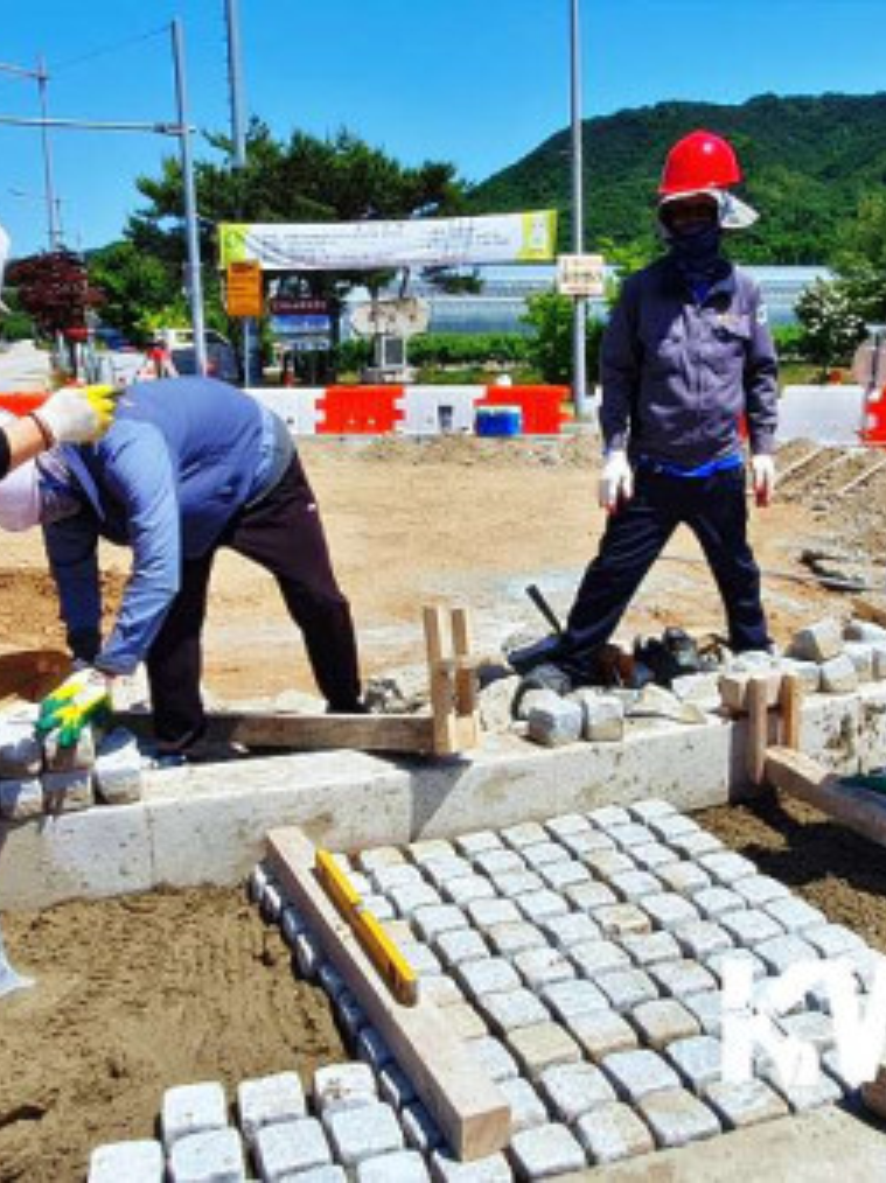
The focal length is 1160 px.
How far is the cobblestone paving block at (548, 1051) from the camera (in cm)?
254.3
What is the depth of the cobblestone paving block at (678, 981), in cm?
280.6
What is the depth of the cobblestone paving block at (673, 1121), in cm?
228.9
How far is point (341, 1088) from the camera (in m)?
2.396
